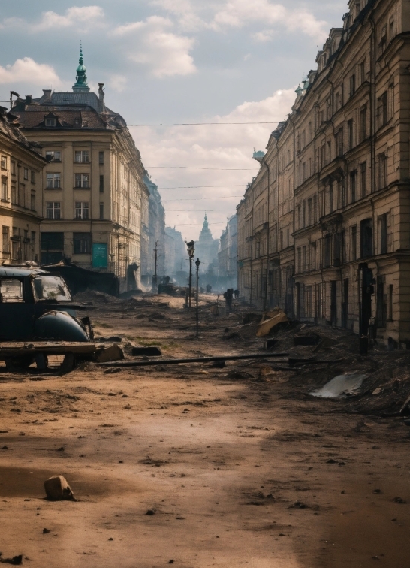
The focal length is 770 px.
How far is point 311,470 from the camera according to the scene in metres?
9.35

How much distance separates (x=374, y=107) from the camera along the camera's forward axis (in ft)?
103

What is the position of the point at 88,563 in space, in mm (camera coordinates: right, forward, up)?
(-882, 5868, -2119)

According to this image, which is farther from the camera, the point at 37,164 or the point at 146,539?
the point at 37,164

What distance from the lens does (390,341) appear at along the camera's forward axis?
2842cm

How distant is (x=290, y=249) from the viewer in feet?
178

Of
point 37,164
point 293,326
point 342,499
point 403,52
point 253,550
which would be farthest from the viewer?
point 37,164

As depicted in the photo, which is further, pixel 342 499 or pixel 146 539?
pixel 342 499

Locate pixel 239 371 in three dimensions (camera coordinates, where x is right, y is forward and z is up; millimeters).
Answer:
(893, 19706, -2237)

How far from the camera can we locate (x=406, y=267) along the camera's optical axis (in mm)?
27320

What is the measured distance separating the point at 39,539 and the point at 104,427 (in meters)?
5.90

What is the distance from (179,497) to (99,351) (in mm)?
12348

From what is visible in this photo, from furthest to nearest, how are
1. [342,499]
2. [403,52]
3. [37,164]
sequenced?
1. [37,164]
2. [403,52]
3. [342,499]

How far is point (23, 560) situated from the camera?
583 cm

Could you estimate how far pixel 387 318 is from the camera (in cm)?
2923

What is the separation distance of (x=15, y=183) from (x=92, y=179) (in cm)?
1855

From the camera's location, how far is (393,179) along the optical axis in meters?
28.5

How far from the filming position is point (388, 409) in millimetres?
14059

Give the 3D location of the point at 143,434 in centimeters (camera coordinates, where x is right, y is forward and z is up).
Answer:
(-93, 1161, -227)

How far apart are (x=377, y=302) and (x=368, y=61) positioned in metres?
10.4

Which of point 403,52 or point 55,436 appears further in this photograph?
point 403,52

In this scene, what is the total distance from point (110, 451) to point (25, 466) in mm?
1478

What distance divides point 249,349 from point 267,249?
3963 centimetres
